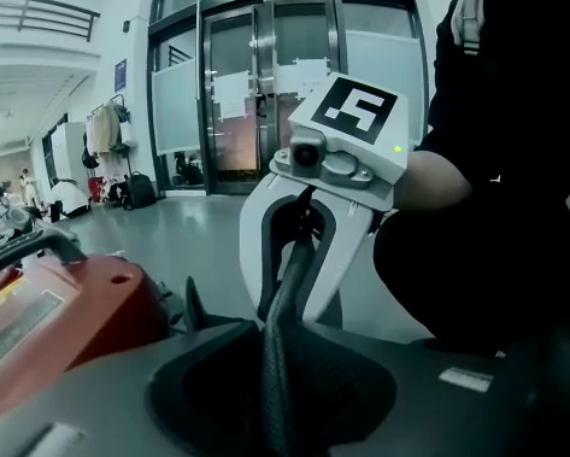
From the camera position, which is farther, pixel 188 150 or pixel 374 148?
pixel 188 150

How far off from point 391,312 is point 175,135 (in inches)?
106.08

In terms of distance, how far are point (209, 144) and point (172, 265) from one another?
5.499 ft

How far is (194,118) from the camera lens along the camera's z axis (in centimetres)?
183.1

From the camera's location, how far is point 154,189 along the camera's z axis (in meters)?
2.095

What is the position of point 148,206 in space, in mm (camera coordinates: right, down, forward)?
(-1554, -263, 1752)

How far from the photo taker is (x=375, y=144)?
104mm

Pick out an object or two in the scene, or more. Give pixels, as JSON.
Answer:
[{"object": "dust bag", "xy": [280, 376]}]

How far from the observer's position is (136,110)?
160.9 centimetres

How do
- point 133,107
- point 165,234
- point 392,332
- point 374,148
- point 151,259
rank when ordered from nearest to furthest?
point 374,148 < point 392,332 < point 151,259 < point 165,234 < point 133,107

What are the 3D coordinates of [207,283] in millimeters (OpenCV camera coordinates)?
(-315, 229, 685)

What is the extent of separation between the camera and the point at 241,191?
2.072 m

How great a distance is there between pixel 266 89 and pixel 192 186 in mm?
1477

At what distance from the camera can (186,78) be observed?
1639 millimetres

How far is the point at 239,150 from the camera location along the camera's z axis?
1.895m

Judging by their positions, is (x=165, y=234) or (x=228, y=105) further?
(x=228, y=105)

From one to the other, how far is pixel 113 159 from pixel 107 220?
3.095 feet

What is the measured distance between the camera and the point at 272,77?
1529mm
